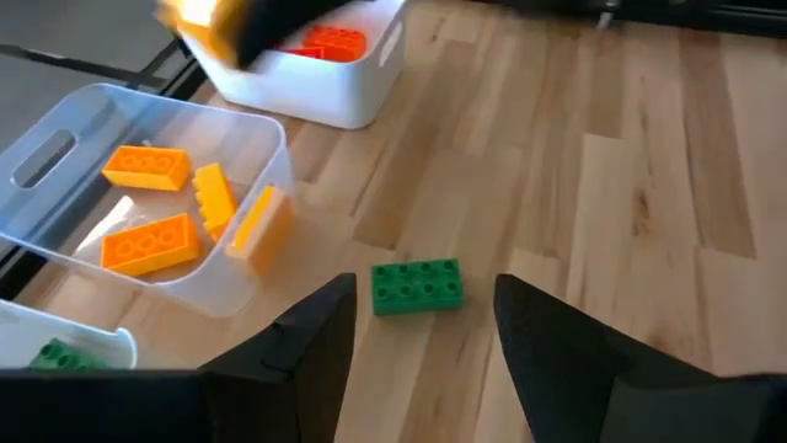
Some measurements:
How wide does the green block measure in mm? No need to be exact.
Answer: 36
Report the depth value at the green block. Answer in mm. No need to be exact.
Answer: 282
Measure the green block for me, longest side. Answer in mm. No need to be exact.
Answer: 63
